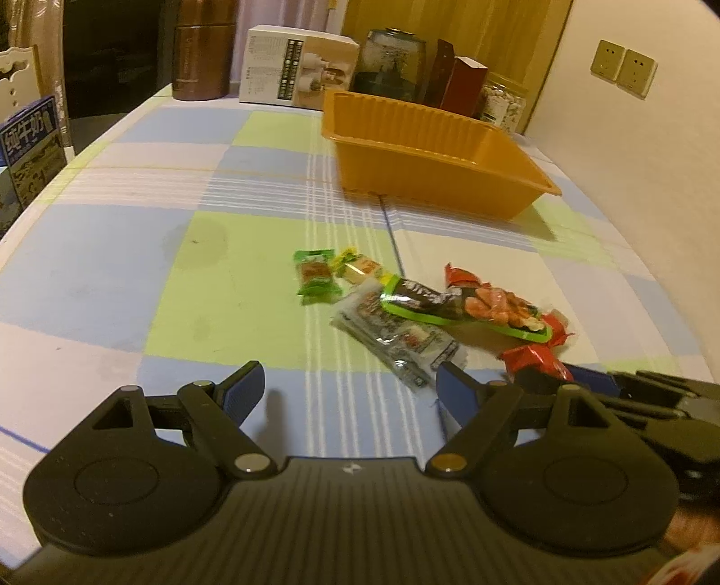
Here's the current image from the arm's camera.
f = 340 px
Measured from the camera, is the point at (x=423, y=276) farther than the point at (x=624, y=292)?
no
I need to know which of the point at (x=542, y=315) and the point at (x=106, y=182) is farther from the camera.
point at (x=106, y=182)
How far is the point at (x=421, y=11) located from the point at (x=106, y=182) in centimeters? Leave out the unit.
65.5
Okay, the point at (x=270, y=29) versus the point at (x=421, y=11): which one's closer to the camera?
point at (x=270, y=29)
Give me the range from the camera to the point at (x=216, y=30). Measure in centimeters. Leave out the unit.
40.5
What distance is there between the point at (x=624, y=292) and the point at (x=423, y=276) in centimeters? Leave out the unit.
30.0
